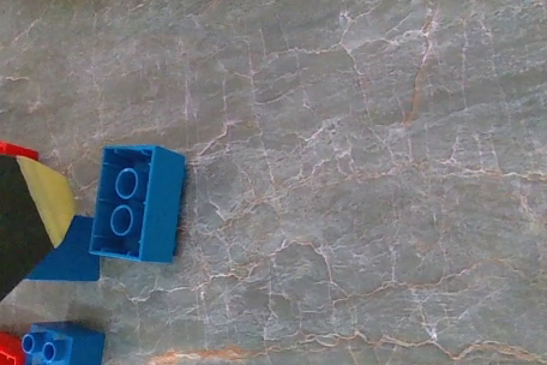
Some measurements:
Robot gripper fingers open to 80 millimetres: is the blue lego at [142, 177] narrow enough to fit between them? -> yes
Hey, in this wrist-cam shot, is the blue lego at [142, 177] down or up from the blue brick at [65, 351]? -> up
